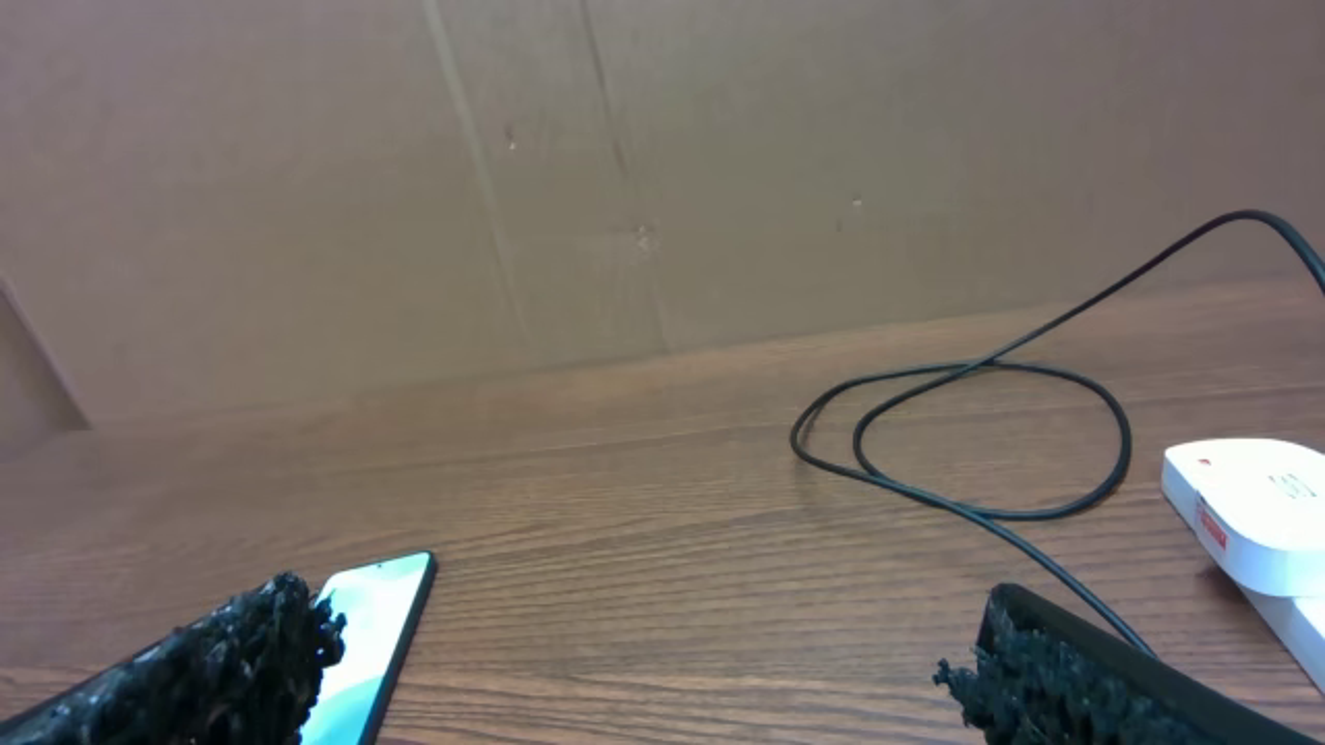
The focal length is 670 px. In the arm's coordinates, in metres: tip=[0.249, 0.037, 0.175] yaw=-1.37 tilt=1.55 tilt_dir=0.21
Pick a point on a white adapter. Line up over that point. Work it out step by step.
White adapter: at (1245, 485)
Going straight down, the gripper lands: below the image
Gap right in the image ~ 0.224 m
Gap up in the image ~ 0.170 m
Image right, in the arm's axes = (cos(yaw), sin(yaw)) = (cos(-1.37), sin(-1.37)) = (0.199, -0.980)
Image up, in the arm's axes = (-sin(yaw), cos(yaw)) = (0.980, 0.199)
Move = gap right * image right + gap up * image up = 0.224 * (0.199, -0.980) + 0.170 * (0.980, 0.199) = (0.211, -0.186) m
New position = tip + move = (0.249, 0.037) + (0.211, -0.186) = (0.460, -0.149) m
Distance to move = sqrt(0.211**2 + (-0.186)**2) = 0.281 m
Lined up before moving (within 0.02 m)? 0.281 >= 0.02, so no
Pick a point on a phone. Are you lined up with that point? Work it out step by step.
Phone: at (375, 592)
Going straight down, the gripper lands: below the image
Gap right in the image ~ -0.222 m
Gap up in the image ~ 0.239 m
Image right, in the arm's axes = (cos(yaw), sin(yaw)) = (cos(-1.37), sin(-1.37)) = (0.199, -0.980)
Image up, in the arm's axes = (-sin(yaw), cos(yaw)) = (0.980, 0.199)
Move = gap right * image right + gap up * image up = -0.222 * (0.199, -0.980) + 0.239 * (0.980, 0.199) = (0.190, 0.265) m
New position = tip + move = (0.249, 0.037) + (0.190, 0.265) = (0.439, 0.302) m
Distance to move = sqrt(0.190**2 + 0.265**2) = 0.326 m
Lined up (within 0.02 m)? 0.326 >= 0.02, so no
